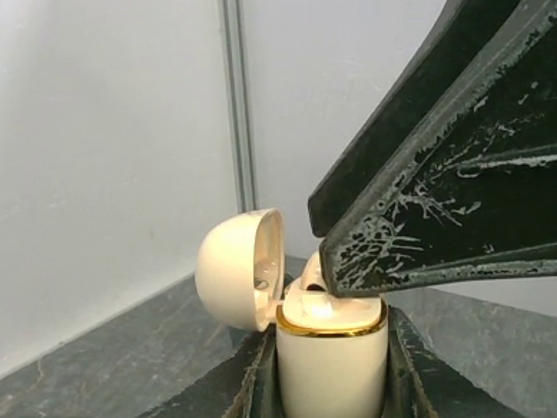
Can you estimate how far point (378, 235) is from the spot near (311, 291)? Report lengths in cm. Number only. 1.9
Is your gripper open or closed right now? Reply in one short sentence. My gripper looks closed, with its fingers nearly together.
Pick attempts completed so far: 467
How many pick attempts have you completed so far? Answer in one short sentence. I have completed 467 pick attempts so far.
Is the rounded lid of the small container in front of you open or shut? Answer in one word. Open
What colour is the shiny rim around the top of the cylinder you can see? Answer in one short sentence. The shiny rim is gold.
